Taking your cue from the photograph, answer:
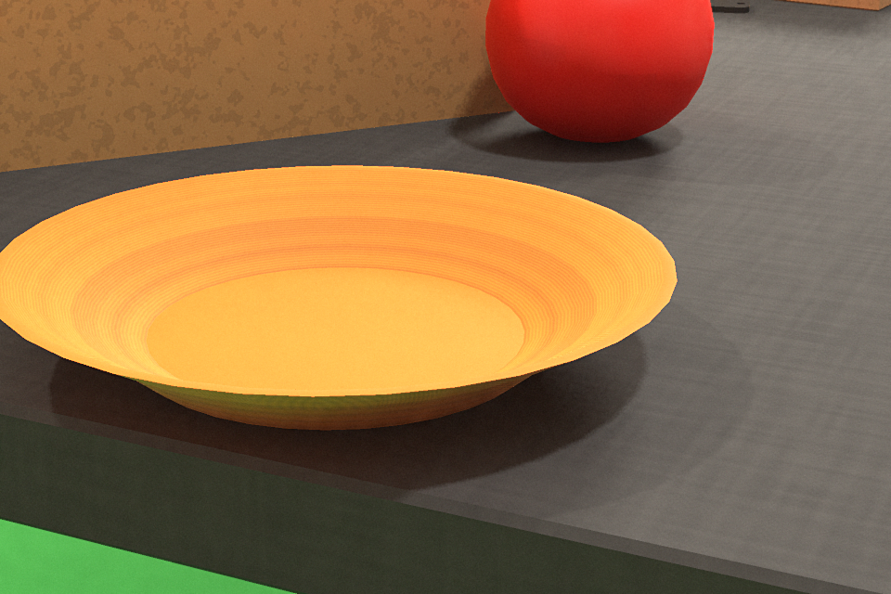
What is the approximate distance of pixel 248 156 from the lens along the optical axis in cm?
56.1

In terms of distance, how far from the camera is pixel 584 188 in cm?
52.9

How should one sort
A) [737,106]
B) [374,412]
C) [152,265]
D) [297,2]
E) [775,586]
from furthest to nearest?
1. [737,106]
2. [297,2]
3. [152,265]
4. [374,412]
5. [775,586]

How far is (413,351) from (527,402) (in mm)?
33

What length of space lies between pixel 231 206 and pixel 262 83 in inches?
5.04

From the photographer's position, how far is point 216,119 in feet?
1.87

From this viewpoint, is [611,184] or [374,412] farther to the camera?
[611,184]

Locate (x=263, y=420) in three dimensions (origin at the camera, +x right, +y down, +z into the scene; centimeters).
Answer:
(-3.9, 2.6, 35.7)

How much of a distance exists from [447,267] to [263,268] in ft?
0.16

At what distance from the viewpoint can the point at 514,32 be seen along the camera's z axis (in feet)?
1.81

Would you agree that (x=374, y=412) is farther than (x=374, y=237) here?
No

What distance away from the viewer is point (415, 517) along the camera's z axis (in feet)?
1.09

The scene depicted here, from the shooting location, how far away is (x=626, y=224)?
1.391 feet

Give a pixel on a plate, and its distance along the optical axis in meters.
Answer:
[333, 290], 0.429 meters

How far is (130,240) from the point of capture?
43.1 cm

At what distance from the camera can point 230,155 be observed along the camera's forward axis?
562 millimetres

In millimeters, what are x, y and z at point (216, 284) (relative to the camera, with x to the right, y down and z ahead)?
(-59, -3, 432)

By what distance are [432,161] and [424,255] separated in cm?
11.6
